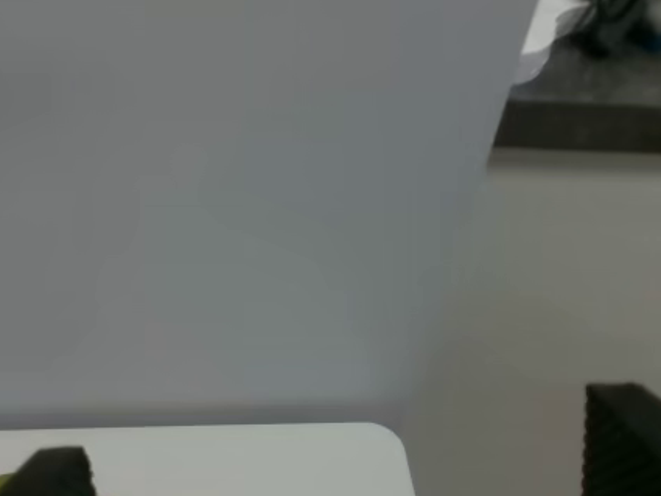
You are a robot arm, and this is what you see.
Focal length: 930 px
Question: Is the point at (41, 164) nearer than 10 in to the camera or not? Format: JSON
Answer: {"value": false}

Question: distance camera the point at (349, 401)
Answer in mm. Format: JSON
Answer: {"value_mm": 766}

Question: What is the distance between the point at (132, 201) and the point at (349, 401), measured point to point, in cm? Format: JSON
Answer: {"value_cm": 27.3}

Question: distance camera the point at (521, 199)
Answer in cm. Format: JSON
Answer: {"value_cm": 68.0}

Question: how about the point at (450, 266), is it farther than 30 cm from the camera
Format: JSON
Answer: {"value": true}

